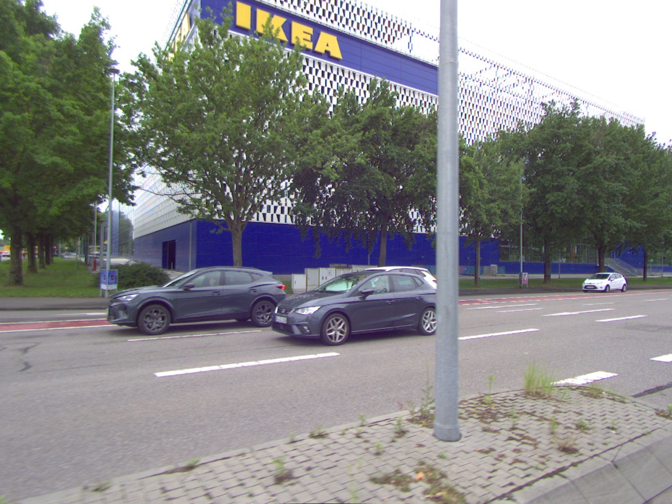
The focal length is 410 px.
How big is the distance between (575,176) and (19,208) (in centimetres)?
4001

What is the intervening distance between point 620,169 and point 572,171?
4.12 m

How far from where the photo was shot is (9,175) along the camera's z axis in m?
18.8

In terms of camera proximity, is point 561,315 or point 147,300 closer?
point 147,300

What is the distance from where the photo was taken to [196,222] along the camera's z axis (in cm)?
3522

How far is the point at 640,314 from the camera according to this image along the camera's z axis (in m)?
12.7

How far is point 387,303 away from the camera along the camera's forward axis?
871cm

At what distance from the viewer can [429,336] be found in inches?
342

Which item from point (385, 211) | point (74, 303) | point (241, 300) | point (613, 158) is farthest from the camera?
point (613, 158)

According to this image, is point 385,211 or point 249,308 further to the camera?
point 385,211

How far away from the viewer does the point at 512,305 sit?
15.7 meters

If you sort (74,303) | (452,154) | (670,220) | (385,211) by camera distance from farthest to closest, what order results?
(670,220), (385,211), (74,303), (452,154)

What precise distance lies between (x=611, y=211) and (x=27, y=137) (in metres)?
42.0

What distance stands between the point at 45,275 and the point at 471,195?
95.8 feet

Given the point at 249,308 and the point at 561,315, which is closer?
the point at 249,308

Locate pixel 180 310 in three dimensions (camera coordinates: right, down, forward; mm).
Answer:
(-3619, 1310, 9512)

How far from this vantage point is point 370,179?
23.2 m

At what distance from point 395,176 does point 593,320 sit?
16.7 metres

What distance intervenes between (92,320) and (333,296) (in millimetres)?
7408

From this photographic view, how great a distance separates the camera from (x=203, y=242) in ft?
117

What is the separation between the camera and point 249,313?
10.6 m

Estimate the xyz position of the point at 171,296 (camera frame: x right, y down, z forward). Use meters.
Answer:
(-3.79, 0.98, 9.43)

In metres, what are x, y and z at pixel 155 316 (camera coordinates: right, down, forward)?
(-4.06, 1.40, 9.21)
